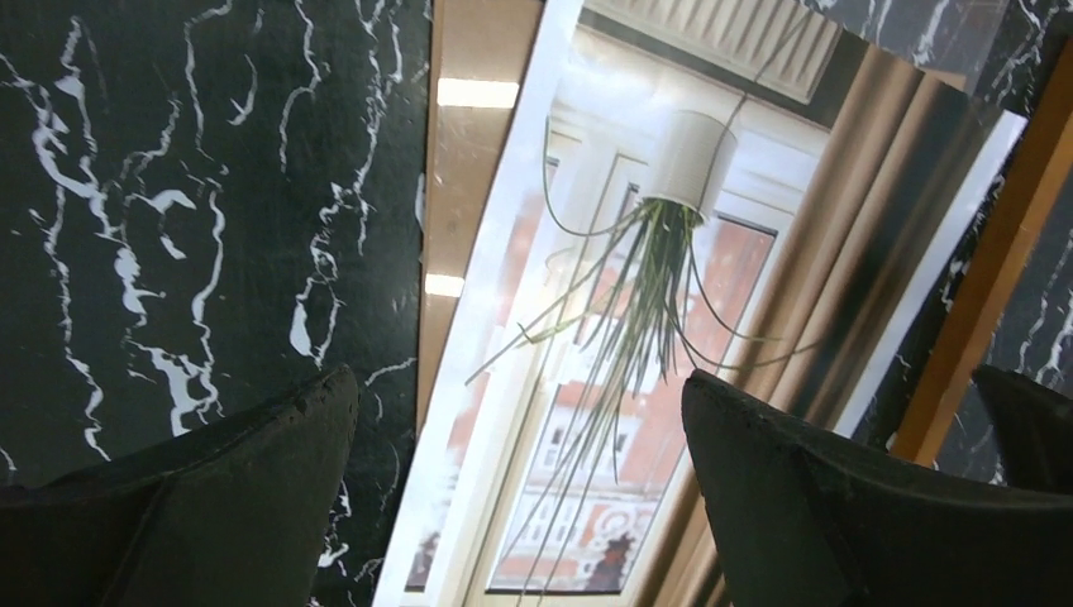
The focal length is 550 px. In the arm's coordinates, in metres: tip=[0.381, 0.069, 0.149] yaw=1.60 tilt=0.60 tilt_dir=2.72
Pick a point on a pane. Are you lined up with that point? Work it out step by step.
Pane: at (601, 519)
Where the gripper would land if it went straight down: (447, 260)
Gap right in the picture ≈ 0.090 m
Gap up in the picture ≈ -0.177 m
Picture right, in the arm's axes = (cos(yaw), sin(yaw)) = (cos(1.60), sin(1.60)) = (-0.029, 1.000)
Picture up, in the arm's axes = (-sin(yaw), cos(yaw)) = (-1.000, -0.029)
Move = gap right * picture right + gap up * picture up = 0.090 * (-0.029, 1.000) + (-0.177) * (-1.000, -0.029) = (0.174, 0.095) m
Target = tip + move = (0.381, 0.069) + (0.174, 0.095) = (0.555, 0.164) m
Distance to move = sqrt(0.174^2 + 0.095^2) = 0.198 m
Lined up (within 0.02 m)? 0.198 >= 0.02, so no
